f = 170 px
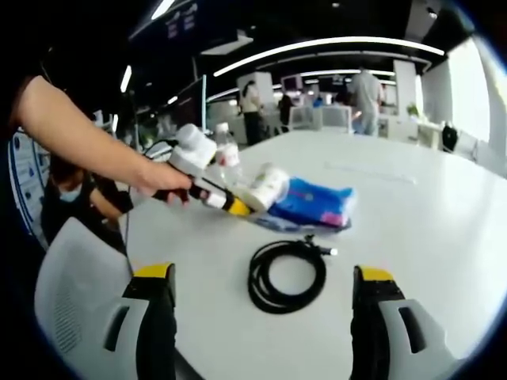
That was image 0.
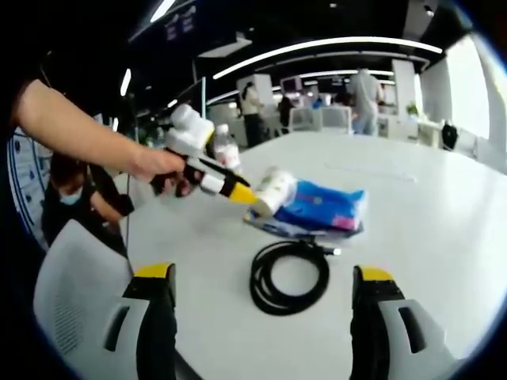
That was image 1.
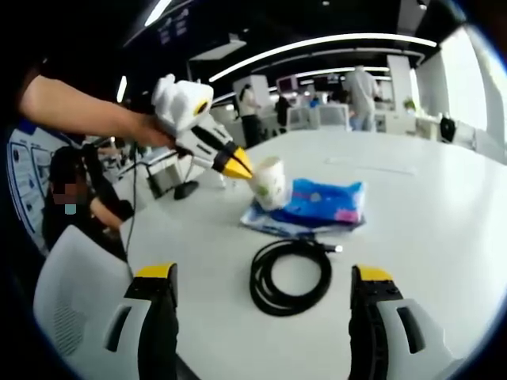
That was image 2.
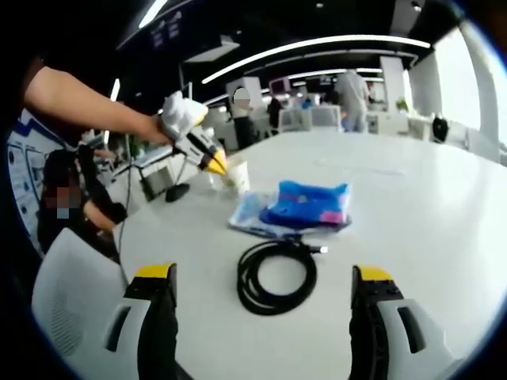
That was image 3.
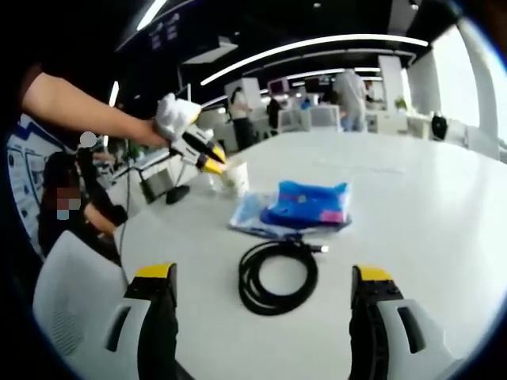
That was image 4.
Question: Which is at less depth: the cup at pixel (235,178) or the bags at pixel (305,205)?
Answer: The bags.

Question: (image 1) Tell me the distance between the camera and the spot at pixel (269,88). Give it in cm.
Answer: 470.9 centimeters.

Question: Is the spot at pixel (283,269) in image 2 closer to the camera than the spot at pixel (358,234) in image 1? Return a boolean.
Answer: True

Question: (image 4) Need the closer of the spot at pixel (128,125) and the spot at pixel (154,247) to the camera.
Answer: The spot at pixel (128,125).

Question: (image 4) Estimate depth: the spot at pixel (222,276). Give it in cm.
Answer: 21.7 centimeters.

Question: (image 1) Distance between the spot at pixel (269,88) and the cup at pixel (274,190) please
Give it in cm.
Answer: 557.0 centimeters.

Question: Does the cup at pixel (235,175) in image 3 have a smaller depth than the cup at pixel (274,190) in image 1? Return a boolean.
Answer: False

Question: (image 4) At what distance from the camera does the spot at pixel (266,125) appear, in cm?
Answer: 341.5 centimeters.

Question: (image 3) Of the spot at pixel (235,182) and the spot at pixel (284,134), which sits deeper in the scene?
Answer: The spot at pixel (284,134).

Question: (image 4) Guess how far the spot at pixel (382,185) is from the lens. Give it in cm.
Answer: 33.0 centimeters.

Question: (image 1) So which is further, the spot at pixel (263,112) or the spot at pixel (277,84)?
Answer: The spot at pixel (277,84).

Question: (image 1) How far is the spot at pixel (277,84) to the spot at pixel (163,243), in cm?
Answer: 597.7 centimeters.

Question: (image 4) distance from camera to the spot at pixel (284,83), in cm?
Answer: 285.5 centimeters.

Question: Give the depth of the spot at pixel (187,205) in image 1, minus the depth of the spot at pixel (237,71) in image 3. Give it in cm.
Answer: -407.9 centimeters.

